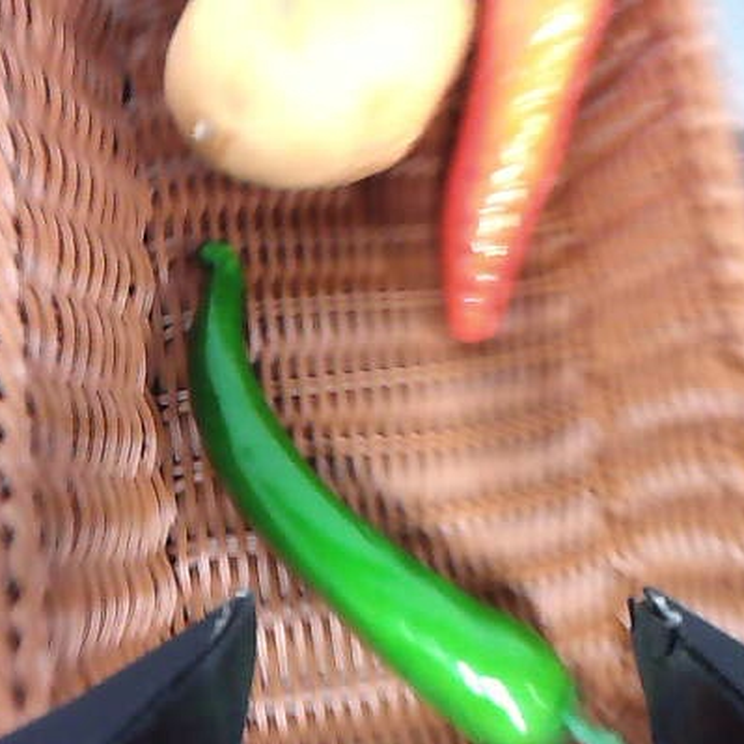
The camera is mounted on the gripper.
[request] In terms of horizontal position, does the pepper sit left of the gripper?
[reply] yes
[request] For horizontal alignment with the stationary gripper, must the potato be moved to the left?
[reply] no
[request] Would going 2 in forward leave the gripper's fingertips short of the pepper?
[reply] yes
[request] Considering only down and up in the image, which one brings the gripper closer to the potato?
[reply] up
